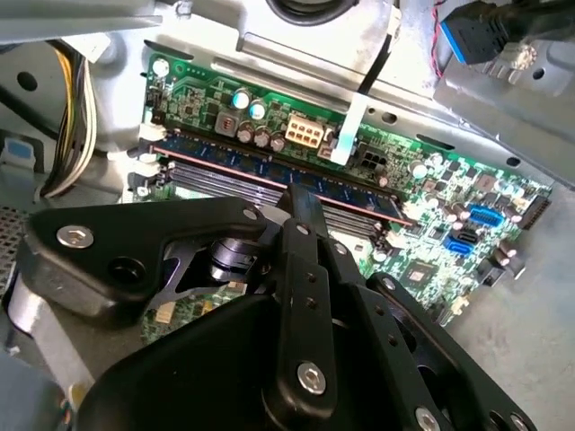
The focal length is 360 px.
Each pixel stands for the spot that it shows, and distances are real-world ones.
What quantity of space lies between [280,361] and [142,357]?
24 mm

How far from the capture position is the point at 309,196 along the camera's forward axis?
158 millimetres

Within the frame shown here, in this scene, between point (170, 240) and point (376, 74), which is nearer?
point (170, 240)

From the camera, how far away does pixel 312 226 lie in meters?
0.128

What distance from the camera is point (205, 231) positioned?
93 millimetres

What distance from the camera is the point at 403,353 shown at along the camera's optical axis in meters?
0.078

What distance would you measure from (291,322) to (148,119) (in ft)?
0.512

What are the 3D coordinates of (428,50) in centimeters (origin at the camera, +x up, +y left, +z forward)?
(8.8, -7.5, 18.8)

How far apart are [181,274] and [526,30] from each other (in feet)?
0.458

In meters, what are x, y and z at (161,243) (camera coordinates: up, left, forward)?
(-0.007, 0.028, 0.080)

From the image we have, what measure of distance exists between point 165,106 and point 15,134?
96mm

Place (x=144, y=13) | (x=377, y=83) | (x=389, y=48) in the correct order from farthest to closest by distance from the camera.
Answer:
1. (x=377, y=83)
2. (x=389, y=48)
3. (x=144, y=13)

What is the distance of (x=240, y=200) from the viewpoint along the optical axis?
4.57 inches

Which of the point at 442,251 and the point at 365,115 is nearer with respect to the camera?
the point at 365,115

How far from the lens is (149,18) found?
0.152 m

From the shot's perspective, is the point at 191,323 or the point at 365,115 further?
the point at 365,115

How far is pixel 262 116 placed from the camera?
183 mm

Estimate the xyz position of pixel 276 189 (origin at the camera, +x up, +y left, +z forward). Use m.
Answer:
(0.015, 0.006, 0.205)

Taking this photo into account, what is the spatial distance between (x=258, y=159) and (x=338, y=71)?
0.065 m

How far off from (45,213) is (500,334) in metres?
0.258

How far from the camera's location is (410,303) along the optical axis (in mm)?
110

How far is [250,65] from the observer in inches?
7.41

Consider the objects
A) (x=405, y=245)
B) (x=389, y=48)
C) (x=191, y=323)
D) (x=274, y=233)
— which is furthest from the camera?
(x=405, y=245)
